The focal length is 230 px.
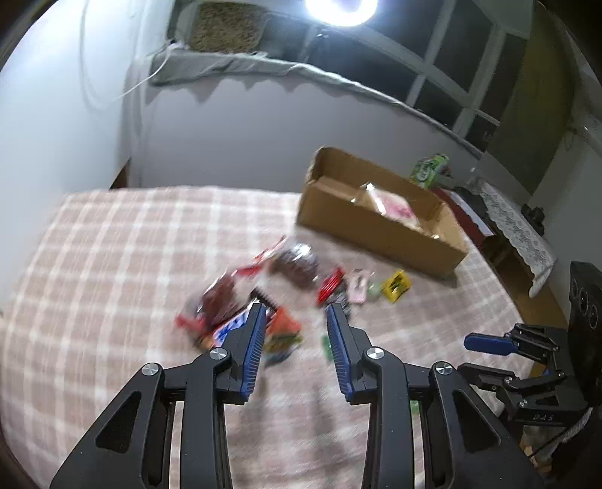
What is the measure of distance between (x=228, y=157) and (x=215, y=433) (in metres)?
0.74

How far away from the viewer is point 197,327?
5.75 inches

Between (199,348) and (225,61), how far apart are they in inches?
25.59

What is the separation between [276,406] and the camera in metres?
0.14

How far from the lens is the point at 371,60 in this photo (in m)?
1.08

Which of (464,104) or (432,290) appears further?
(464,104)

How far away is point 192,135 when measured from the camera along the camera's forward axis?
0.58 meters

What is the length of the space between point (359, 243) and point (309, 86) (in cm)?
54.2

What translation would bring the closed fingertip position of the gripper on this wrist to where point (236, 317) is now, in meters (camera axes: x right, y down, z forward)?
(-0.046, 0.018, 0.041)

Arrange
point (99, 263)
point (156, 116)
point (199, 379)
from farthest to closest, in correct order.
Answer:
point (156, 116) → point (99, 263) → point (199, 379)

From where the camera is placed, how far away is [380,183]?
39.5 centimetres

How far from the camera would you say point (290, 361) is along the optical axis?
176 millimetres

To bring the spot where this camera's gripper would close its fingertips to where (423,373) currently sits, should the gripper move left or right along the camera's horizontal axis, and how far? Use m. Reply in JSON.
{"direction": "right", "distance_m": 0.047}

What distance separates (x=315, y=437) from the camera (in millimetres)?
133

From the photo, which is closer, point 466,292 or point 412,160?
point 466,292

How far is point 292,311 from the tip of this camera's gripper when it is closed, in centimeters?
8.5

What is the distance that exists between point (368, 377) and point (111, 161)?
66.4 cm

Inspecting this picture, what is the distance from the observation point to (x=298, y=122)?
64.2 cm

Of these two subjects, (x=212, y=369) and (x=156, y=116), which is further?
(x=156, y=116)

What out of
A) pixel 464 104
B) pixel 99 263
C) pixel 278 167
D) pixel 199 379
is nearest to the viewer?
pixel 199 379

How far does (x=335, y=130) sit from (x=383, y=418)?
78.6 cm

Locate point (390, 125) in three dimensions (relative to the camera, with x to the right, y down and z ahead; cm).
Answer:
(34.3, -45.5, 71.1)

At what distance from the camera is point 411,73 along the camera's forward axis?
3.835 ft

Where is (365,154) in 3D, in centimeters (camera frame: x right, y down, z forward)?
(25.6, -35.5, 78.5)

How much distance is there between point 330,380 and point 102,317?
0.21m

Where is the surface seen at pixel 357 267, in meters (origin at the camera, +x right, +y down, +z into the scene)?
(0.074, 0.021, 0.278)

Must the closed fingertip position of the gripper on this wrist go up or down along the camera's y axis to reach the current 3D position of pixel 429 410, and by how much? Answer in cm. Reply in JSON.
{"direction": "down", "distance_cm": 1.8}
